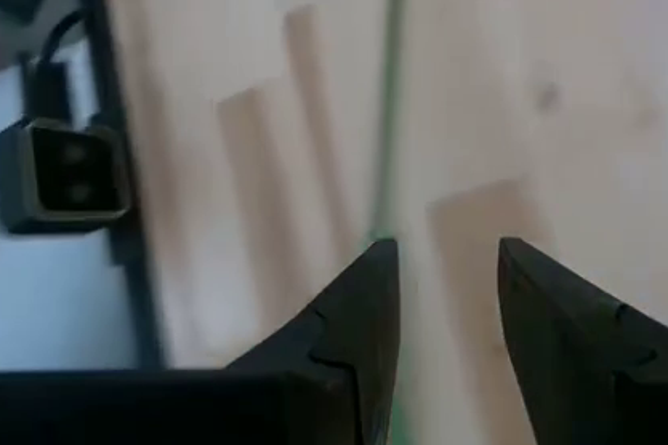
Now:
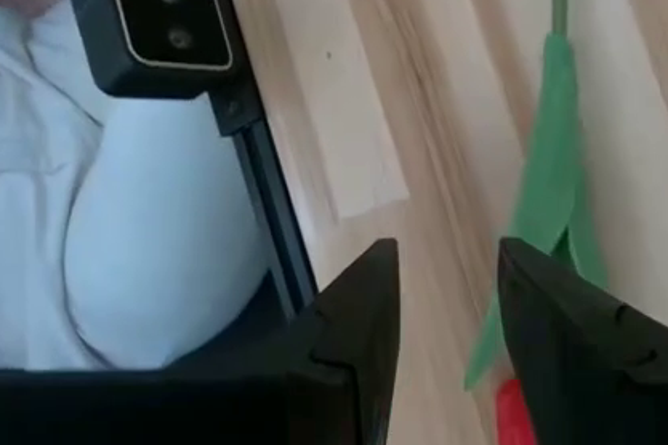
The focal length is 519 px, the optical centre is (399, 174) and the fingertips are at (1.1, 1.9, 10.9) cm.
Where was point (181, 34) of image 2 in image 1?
[82, 188]
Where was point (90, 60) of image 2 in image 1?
out of view
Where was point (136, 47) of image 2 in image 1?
[42, 198]
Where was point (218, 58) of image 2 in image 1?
[113, 205]
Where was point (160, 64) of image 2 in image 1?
[60, 213]
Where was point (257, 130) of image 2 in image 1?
[142, 263]
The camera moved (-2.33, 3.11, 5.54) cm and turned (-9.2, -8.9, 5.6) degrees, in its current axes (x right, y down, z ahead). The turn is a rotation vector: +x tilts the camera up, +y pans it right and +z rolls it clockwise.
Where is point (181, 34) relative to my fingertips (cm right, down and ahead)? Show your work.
Match in image 1: (82, 188)
Lens distortion: small
With the camera's turn undone = (82, 188) rotated by (9.2, 8.9, -5.6) degrees = (182, 131)
Shift in y = 131 - 34 = 97 px
Pixels from centre = 131 - 174 = -43 px
Depth = (focal length · move down - pixels from centre · move ahead) / shift = (519 · 3.11 - (-43) · 5.54) / 97 = (1614.09 - (-238.22)) / 97 = 1852.31 / 97 = 19.1 cm
Right of the camera = (x - centre x) · depth / focal length = (181 - 399) · 19.1 / 519 = -8.0 cm
Down from the camera = (y - centre y) · depth / focal length = (34 - 174) · 19.1 / 519 = -5.2 cm
From the fingertips = (right, down, depth) - fingertips = (-8.0, -5.2, 19.1) - (1.1, 1.9, 10.9) = (-9.1, -7.1, 8.2) cm
Between the fingers? no
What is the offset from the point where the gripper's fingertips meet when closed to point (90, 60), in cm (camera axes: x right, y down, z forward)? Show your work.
Match in image 1: out of view, so can't triangulate
Estimated depth ≈ 17.9 cm
Right of the camera ≈ -10.8 cm
Down from the camera ≈ -4.0 cm
From the fingertips = (right, down, depth) - fingertips = (-10.8, -4.0, 17.9) - (1.1, 1.9, 10.9) = (-11.9, -5.9, 7.0) cm
Between the fingers? no
